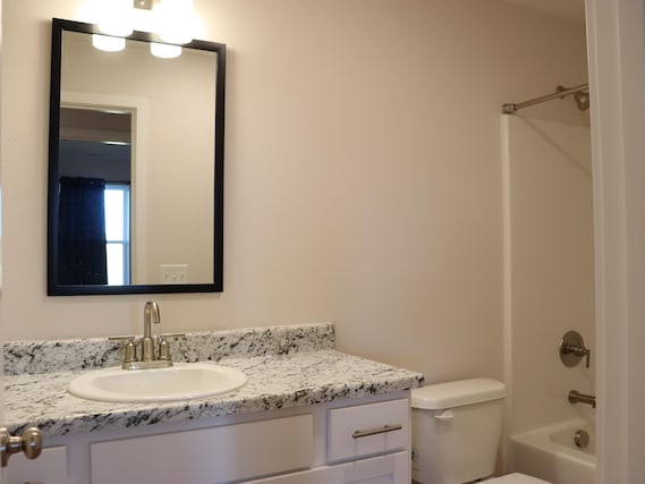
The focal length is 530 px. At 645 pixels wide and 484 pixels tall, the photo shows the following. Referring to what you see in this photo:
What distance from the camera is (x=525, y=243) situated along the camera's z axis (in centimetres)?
253

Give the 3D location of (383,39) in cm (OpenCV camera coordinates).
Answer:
(25, -84, 219)

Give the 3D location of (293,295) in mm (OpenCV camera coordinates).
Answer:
(-108, 196, 1957)

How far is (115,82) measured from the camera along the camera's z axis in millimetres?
1698

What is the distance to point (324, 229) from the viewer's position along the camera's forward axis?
2.03 meters

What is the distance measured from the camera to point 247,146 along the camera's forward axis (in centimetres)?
189

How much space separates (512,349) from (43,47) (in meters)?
2.23

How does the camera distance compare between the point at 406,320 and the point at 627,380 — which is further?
the point at 406,320

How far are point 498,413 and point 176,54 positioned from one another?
5.97 ft

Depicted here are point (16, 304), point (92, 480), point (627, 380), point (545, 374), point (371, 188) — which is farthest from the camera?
point (545, 374)

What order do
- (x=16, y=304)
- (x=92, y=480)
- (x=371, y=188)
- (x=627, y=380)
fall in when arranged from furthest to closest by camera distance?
(x=371, y=188) → (x=16, y=304) → (x=92, y=480) → (x=627, y=380)

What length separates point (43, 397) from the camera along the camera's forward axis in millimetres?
1284

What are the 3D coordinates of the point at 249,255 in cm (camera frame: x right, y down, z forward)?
(-26, 5, 189)

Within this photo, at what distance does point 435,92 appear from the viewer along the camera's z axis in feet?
7.61

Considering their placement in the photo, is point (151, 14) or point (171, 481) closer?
point (171, 481)

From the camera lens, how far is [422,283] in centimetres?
226

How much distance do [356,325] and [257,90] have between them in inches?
38.0

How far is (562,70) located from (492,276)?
1.17m

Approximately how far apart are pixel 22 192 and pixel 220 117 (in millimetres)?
659

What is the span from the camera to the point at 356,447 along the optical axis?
1.45 m

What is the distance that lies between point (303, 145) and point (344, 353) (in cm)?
79

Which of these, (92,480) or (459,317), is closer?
(92,480)

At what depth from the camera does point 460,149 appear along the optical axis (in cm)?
239
